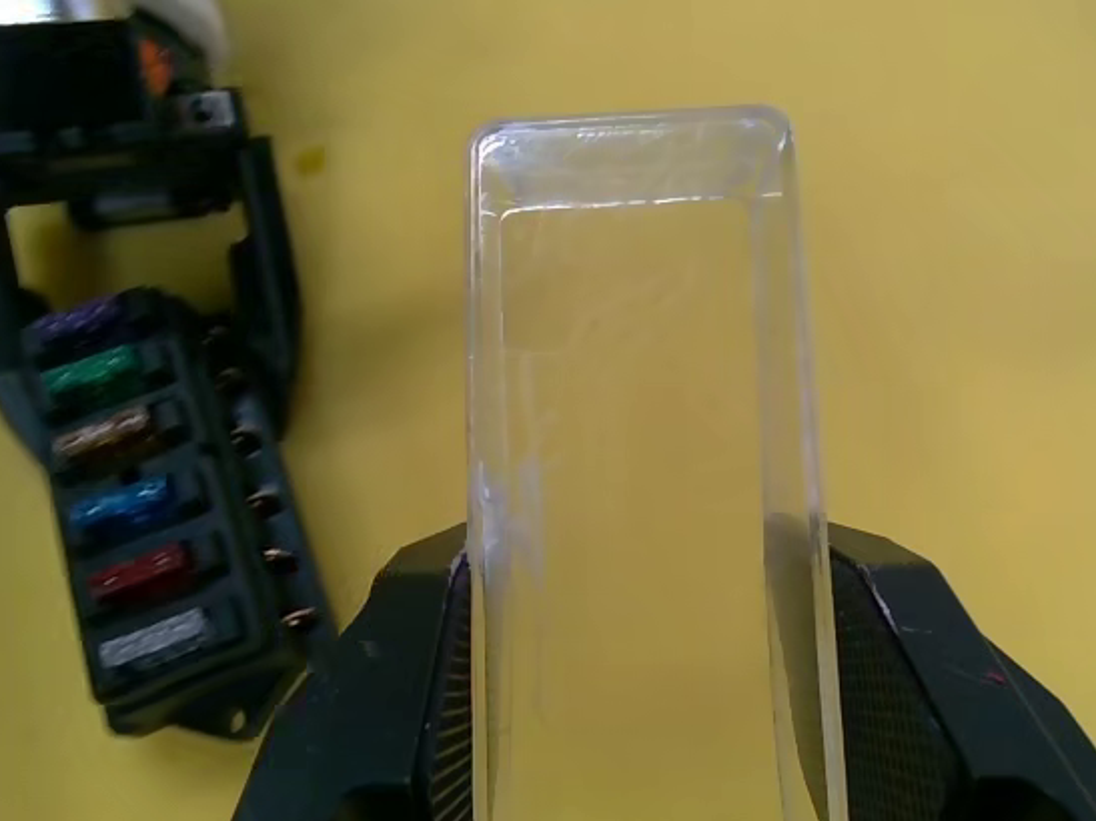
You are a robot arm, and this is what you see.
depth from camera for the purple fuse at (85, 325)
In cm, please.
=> 17.5 cm
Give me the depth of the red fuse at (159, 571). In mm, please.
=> 153 mm
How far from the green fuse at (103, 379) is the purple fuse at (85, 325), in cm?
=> 1.5 cm
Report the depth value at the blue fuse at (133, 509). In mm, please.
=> 159 mm
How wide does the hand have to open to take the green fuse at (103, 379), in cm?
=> 1.0 cm
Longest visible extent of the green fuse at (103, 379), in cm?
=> 2.0 cm
